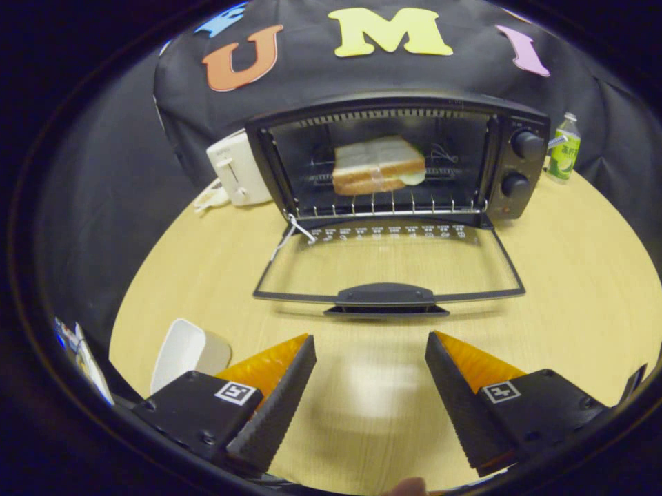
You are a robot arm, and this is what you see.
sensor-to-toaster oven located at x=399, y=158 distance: 22.1 cm.
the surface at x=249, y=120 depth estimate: 19.4 cm.
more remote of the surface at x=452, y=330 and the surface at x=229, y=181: The surface at x=229, y=181.
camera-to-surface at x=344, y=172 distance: 23.3 cm.
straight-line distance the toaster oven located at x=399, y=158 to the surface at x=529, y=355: 27.1 cm.
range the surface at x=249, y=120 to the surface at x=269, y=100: 51.8 cm.
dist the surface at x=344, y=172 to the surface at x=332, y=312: 16.7 cm.
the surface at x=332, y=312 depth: 19.2 cm.
